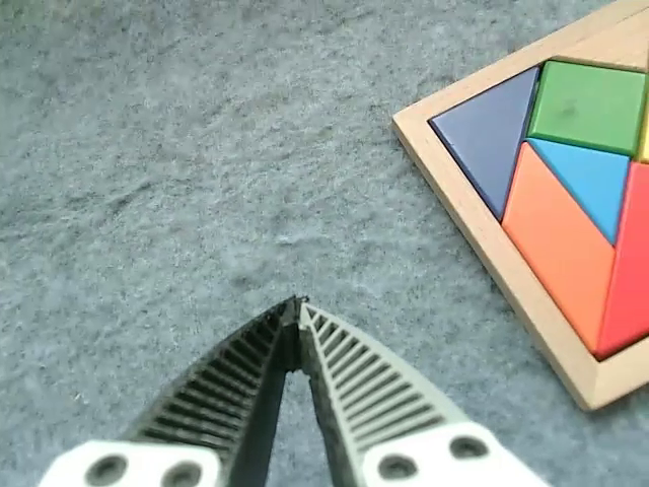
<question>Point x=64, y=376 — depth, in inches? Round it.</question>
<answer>Around 7 in.</answer>
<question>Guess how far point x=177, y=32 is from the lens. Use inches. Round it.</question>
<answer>That's 9 in.</answer>
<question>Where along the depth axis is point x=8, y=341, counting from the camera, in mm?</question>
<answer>Close to 183 mm.</answer>
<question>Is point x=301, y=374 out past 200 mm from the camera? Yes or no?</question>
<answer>No</answer>
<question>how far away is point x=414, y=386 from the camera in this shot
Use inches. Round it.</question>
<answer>Its depth is about 4 in.</answer>
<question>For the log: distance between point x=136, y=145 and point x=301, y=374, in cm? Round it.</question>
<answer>It's about 13 cm.</answer>
